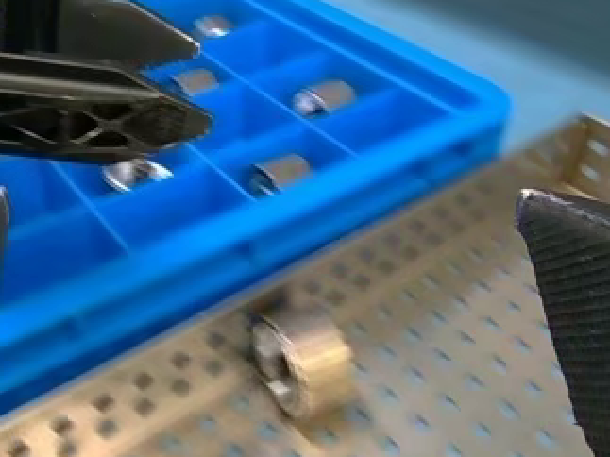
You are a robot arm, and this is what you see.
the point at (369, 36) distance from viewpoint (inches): 15.0
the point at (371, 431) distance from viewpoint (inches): 10.1
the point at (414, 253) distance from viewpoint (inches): 12.3
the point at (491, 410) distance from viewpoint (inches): 10.6
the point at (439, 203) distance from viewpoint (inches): 12.1
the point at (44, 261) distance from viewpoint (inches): 10.3
